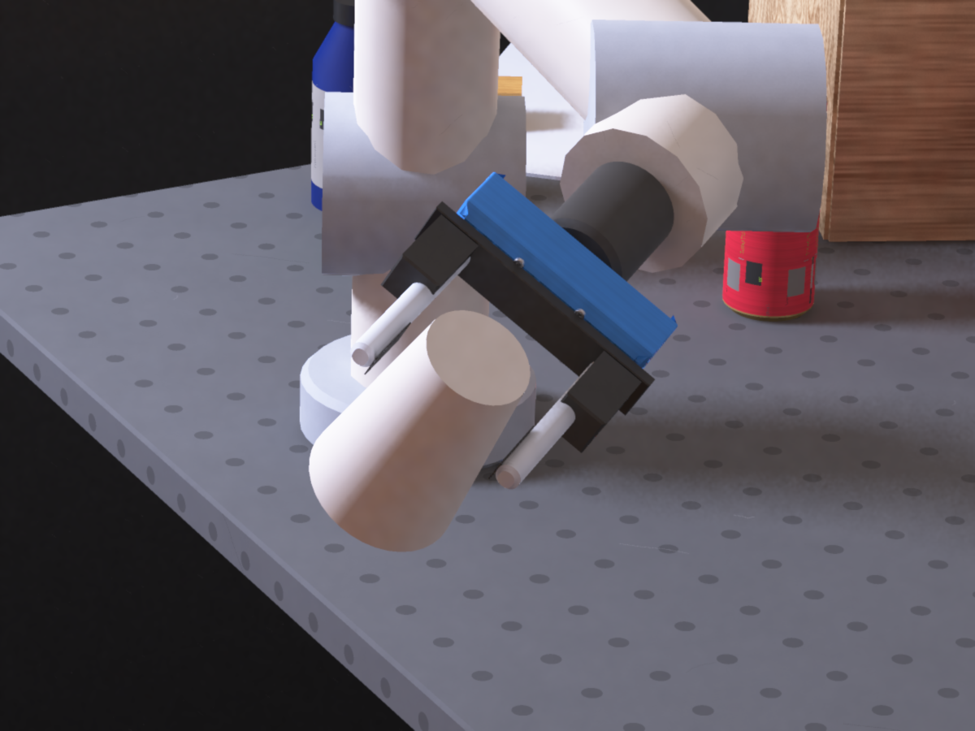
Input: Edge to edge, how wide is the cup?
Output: 0.2 ft
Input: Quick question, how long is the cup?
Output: 0.4 ft
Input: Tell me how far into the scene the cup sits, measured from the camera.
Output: 5.1 ft
